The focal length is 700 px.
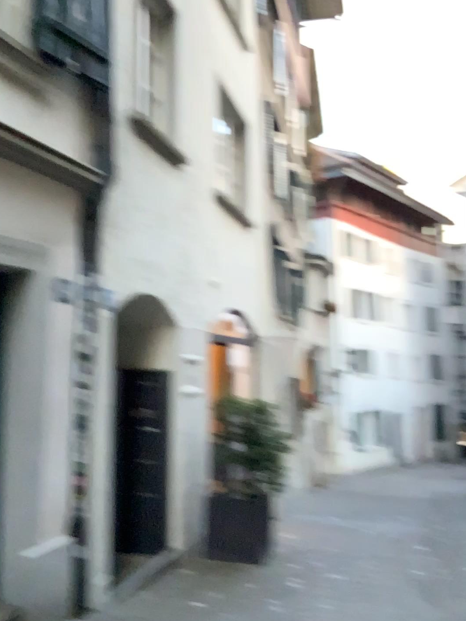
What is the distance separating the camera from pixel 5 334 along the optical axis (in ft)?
14.0

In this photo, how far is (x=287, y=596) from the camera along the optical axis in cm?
499

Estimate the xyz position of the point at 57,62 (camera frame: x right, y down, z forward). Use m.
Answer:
(-1.12, -1.59, 4.44)

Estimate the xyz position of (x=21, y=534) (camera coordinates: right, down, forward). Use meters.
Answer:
(-1.28, 1.36, 4.28)

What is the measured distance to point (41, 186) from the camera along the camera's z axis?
4.34 metres

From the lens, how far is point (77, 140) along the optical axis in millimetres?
4611

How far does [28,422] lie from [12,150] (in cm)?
163

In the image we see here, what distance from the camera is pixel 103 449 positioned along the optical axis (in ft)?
15.8

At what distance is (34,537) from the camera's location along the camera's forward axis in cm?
435

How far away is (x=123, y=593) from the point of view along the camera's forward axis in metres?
4.94

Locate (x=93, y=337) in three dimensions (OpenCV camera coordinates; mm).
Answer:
(-948, 184, 4774)

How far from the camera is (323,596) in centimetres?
500

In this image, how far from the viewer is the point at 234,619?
179 inches
